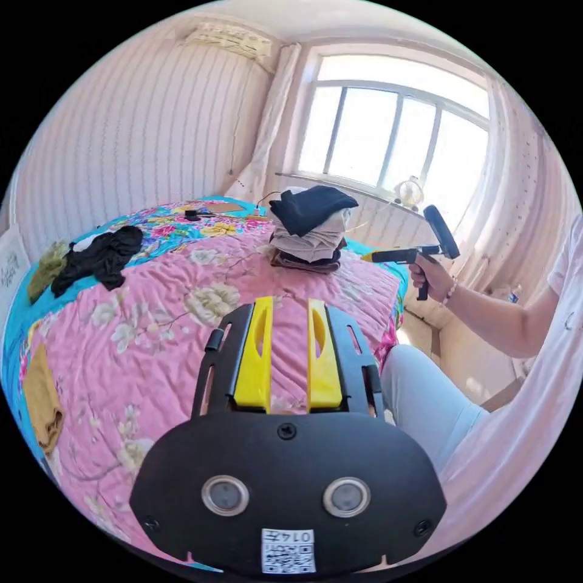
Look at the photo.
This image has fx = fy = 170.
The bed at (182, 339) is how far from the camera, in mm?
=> about 416 millimeters
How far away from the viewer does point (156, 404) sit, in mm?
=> about 261 millimeters
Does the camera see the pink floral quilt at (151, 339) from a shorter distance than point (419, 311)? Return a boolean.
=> true
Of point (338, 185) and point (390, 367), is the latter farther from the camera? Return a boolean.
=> false
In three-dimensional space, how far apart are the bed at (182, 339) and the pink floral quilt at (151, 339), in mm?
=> about 100 millimeters
